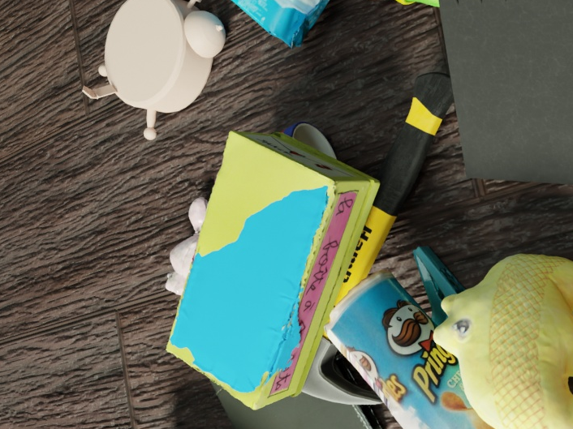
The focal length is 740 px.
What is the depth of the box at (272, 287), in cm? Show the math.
Edge pixels: (307, 145), (218, 384)
Physical size ≈ 22.7 cm
Apparent size = √((307 - 218)² + (384 - 145)²) = 255 px
Depth = focal length × physical size / apparent size = 740 × 22.7 / 255 = 65.9 cm
